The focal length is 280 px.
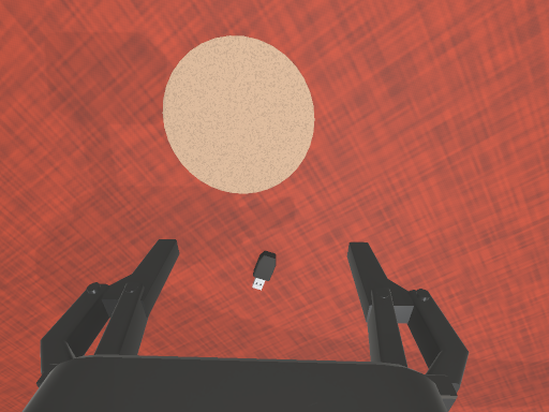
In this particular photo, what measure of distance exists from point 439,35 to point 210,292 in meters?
0.25

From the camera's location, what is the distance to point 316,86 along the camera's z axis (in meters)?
0.18

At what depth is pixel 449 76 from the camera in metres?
0.17

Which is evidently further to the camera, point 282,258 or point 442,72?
point 282,258

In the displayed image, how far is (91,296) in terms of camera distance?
0.349ft

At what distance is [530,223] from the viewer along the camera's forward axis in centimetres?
21.4

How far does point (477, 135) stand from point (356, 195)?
0.287 ft

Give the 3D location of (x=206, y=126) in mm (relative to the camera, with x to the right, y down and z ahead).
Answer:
(-45, -53, 188)

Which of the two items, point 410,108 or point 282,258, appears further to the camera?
point 282,258

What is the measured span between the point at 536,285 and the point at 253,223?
0.803 ft

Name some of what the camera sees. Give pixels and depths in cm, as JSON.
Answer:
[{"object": "coaster", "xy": [238, 114], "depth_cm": 18.4}, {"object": "plug", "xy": [264, 268], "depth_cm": 22.6}]

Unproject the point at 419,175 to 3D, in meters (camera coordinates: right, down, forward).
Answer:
(0.104, -0.022, 0.201)

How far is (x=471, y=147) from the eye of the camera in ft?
0.63

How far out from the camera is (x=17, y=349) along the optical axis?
0.29 meters

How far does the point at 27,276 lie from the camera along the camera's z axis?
25.0cm

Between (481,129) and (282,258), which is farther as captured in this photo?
(282,258)

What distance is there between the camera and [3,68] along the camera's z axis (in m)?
0.18
